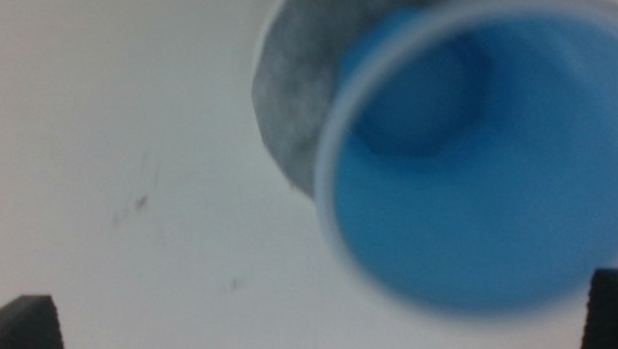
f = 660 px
### how about the cup mat at column 315, row 67, is it farther than 100mm from the camera
Yes or no?
yes

### Is pixel column 252, row 212 less than 100mm away from where the picture was taken? Yes or no?
no

### What's the distance to pixel column 458, row 117 from the camera position?
211mm

### How far do you reckon pixel column 22, row 56 is from the cup mat at column 315, row 67?
87mm

### Measure how far pixel column 162, row 11 and pixel column 252, row 212 are from each other.
69mm

